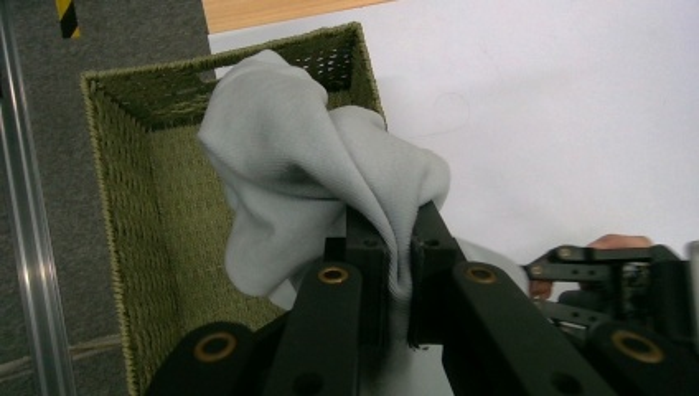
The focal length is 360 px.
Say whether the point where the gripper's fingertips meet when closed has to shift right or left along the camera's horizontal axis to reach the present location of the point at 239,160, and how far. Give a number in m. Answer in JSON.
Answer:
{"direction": "left", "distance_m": 0.040}

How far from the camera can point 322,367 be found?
5.0cm

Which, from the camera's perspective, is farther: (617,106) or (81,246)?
(81,246)

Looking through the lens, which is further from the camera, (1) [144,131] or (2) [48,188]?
(2) [48,188]

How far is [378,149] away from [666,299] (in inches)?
8.58

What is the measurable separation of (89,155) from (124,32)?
407mm

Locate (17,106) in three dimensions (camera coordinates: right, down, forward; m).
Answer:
(-1.025, -0.283, 1.096)

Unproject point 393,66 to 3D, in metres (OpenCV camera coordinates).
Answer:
(0.057, -0.172, 0.467)

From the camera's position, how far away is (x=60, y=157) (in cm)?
110.1

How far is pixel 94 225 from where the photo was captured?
1.086 meters

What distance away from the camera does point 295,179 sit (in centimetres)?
9.9

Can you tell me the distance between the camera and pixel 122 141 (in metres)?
0.357

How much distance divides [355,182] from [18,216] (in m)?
1.388

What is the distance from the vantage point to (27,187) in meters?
1.082

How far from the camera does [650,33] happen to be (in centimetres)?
50.7

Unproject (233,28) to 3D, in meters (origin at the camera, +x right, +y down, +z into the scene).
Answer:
(-0.152, -0.222, 0.466)

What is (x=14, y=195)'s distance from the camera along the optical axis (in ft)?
3.485

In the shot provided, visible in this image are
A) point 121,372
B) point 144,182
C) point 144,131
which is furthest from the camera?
point 121,372

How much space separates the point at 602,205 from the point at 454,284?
0.501 metres

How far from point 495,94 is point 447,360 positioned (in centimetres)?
46.5

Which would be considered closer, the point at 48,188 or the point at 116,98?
the point at 116,98

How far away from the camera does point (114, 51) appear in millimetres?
1118

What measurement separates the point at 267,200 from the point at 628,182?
0.539m

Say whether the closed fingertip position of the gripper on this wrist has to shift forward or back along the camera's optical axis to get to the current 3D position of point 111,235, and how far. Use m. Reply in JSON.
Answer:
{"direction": "forward", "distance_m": 0.184}

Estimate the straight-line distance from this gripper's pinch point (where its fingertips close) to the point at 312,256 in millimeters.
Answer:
27

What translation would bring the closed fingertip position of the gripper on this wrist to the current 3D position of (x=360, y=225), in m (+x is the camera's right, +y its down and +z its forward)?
(-0.007, -0.001, -0.023)

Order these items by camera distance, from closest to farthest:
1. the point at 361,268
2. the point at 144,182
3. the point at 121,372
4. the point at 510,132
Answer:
1. the point at 361,268
2. the point at 144,182
3. the point at 510,132
4. the point at 121,372
